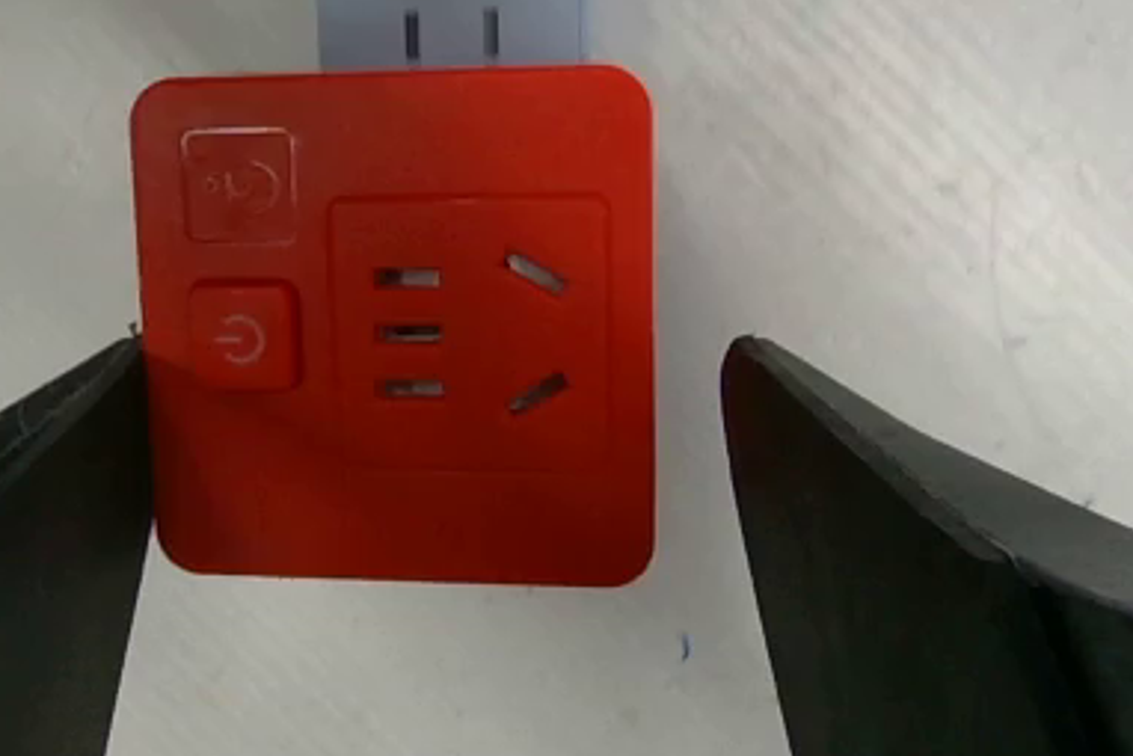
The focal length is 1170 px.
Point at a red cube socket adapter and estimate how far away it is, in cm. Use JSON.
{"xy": [395, 265], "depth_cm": 12.8}
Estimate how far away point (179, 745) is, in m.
0.236
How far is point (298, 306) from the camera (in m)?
0.130
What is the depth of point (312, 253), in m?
0.129
